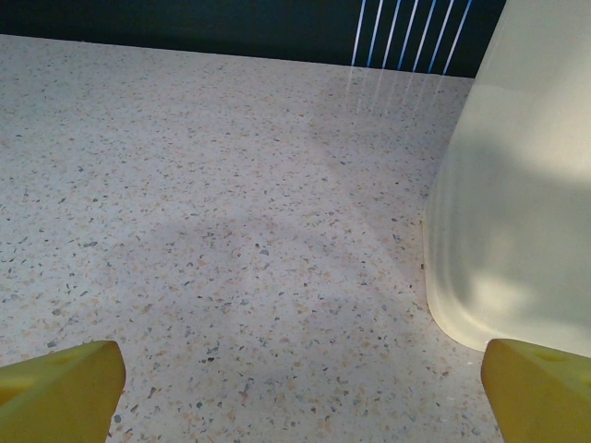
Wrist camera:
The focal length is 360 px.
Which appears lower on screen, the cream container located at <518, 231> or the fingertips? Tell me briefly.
In the photo, the fingertips appear lower than the cream container located at <518, 231>.

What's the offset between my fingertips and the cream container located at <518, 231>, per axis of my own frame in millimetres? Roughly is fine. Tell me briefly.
80 mm to the right, 12 mm up and 50 mm forward in the gripper frame.

